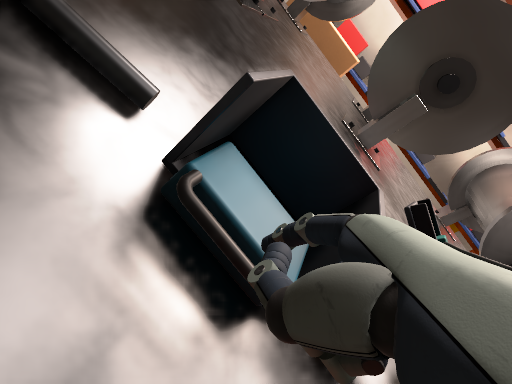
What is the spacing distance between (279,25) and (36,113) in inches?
51.55

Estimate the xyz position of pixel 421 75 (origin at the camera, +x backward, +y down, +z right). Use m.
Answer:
(-1.121, -0.448, 0.637)

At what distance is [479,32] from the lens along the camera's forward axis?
40.02 inches

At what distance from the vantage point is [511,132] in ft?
10.263

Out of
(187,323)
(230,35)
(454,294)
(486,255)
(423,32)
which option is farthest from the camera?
(486,255)

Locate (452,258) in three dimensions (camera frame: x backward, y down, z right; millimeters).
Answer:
(-69, 16, 47)

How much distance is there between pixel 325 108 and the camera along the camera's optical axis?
1082mm

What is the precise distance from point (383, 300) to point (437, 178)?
410.7 cm

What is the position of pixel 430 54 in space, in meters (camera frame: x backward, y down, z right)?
(-1.087, -0.513, 0.651)

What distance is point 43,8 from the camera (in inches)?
10.44

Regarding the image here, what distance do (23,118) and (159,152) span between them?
0.115 m

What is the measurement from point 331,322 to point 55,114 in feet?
0.868

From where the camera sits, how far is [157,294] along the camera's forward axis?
0.729 feet

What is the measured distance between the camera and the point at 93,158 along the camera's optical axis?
24.4cm

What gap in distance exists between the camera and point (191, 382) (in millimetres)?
206

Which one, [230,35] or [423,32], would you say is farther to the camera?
[423,32]

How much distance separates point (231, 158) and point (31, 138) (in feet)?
0.541

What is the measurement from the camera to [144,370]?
189 millimetres

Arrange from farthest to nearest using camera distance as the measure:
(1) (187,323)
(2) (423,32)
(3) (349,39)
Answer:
(3) (349,39), (2) (423,32), (1) (187,323)

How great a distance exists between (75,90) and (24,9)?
0.094 metres

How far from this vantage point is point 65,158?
225 mm

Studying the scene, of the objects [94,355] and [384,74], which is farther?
[384,74]

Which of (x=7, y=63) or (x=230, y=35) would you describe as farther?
(x=230, y=35)
